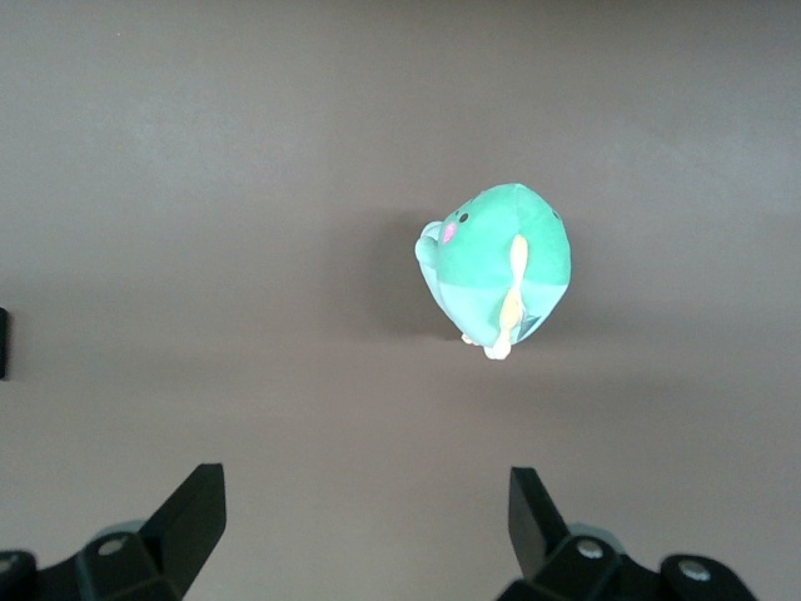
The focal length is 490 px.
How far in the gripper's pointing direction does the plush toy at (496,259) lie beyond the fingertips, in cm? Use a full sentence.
To be level with the plush toy at (496,259), the gripper must still advance 18.6 cm.

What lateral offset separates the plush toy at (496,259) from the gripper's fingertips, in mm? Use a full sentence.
Centering the tool tip on the plush toy at (496,259) calls for a sideways translation of 78 mm to the right.

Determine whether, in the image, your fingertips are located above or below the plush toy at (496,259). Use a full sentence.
The fingertips appear below the plush toy at (496,259) in the image.

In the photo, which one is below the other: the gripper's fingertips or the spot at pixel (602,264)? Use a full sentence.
In the photo, the gripper's fingertips are below the spot at pixel (602,264).

